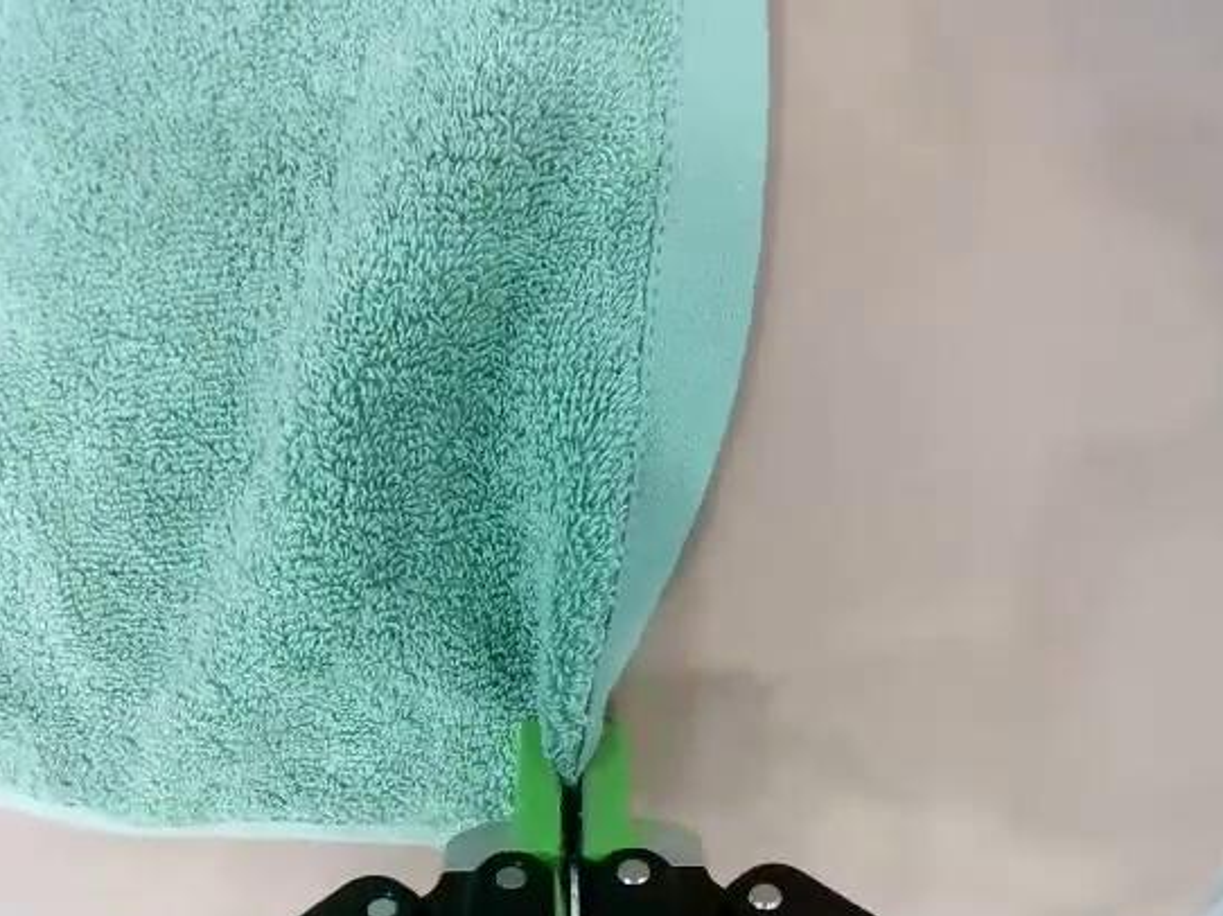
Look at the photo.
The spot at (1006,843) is 0.000m above the table.
